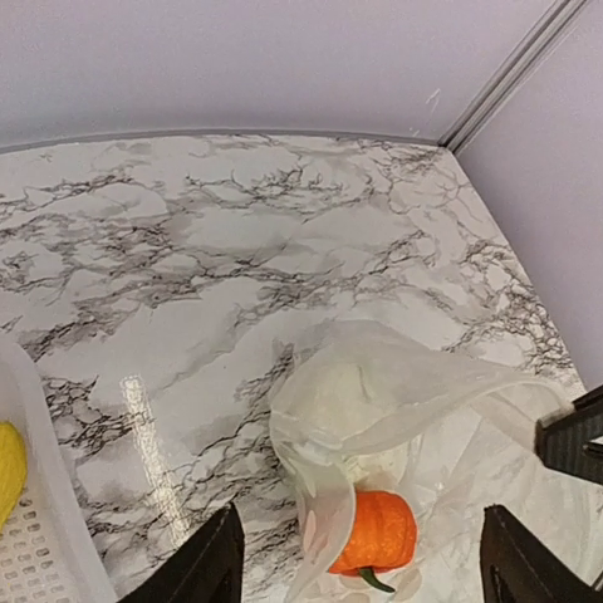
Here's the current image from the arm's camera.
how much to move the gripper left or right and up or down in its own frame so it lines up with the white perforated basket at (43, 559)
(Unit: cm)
22.4 centimeters left, 16.1 centimeters down
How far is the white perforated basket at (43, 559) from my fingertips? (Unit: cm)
28.1 centimeters
